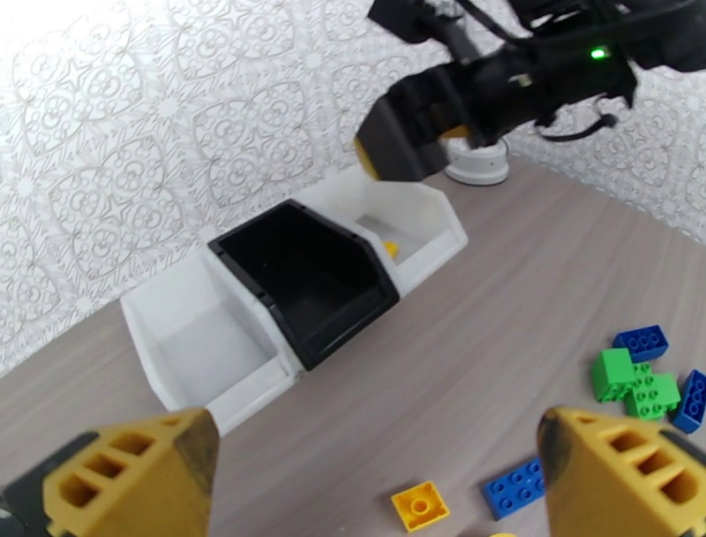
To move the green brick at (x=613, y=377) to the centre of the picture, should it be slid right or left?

Left

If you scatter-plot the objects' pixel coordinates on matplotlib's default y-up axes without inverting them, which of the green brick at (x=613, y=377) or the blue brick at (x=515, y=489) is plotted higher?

The blue brick

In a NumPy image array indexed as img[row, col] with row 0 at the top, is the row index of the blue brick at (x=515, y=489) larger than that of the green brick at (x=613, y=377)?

Yes

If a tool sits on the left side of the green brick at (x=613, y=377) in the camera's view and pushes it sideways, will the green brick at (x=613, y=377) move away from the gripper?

Yes

